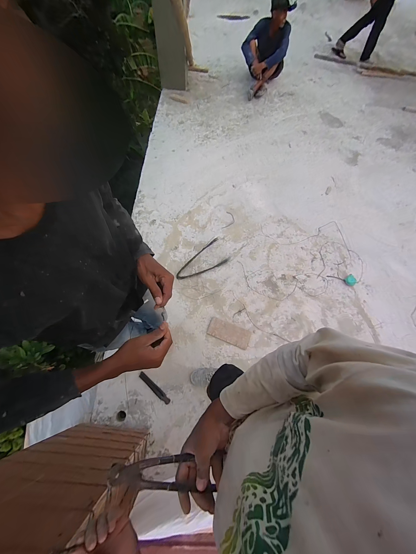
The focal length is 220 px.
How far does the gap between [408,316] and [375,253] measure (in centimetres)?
54.9

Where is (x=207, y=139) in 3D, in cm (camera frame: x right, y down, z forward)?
(-0.2, -146.5, 229.9)

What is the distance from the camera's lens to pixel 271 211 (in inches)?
77.44

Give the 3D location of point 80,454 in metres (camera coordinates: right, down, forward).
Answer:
(-0.475, 0.662, 0.805)

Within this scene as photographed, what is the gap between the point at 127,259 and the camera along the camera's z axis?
53.1 cm

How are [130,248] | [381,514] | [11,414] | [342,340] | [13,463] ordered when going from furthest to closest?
1. [13,463]
2. [130,248]
3. [11,414]
4. [342,340]
5. [381,514]

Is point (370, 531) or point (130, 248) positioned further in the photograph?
point (130, 248)

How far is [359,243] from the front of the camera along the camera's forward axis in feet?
6.192

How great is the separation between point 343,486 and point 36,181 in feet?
1.562

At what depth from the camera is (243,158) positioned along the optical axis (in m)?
2.222

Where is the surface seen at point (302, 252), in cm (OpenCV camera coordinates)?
(78.2, -20.2, 179.4)

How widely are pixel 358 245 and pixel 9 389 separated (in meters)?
2.284

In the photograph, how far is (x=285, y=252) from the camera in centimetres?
179.4

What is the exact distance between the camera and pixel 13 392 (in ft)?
1.258

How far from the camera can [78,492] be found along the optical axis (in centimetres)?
54.3

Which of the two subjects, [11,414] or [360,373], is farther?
[11,414]

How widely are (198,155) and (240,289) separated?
147.9 cm

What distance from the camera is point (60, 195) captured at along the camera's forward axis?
12.70 inches

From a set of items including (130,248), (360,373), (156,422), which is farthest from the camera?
(156,422)

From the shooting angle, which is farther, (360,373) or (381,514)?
(360,373)

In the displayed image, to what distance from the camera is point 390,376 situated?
0.629 ft

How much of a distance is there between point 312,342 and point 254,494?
24.0 centimetres

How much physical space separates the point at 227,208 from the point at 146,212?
2.358 feet
